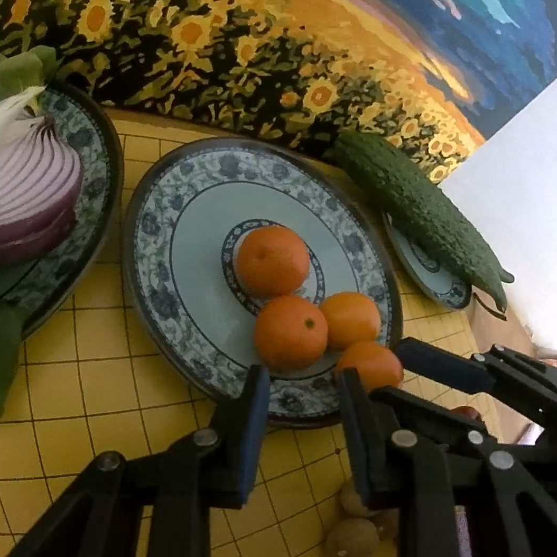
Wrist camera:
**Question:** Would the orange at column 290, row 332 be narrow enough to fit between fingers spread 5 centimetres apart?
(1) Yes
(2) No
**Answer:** 1

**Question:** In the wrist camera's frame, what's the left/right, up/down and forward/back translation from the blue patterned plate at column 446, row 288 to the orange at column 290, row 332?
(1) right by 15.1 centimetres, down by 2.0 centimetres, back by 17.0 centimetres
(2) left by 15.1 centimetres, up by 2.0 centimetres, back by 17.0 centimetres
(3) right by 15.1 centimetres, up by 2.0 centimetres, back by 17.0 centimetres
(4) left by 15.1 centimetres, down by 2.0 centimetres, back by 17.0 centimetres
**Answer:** 4

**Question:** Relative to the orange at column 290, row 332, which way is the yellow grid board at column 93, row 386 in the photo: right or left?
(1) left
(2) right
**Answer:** 1

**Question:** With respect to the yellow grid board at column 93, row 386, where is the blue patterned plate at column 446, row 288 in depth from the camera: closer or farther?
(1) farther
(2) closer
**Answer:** 1

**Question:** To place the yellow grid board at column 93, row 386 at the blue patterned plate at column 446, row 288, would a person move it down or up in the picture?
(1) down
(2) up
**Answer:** 2

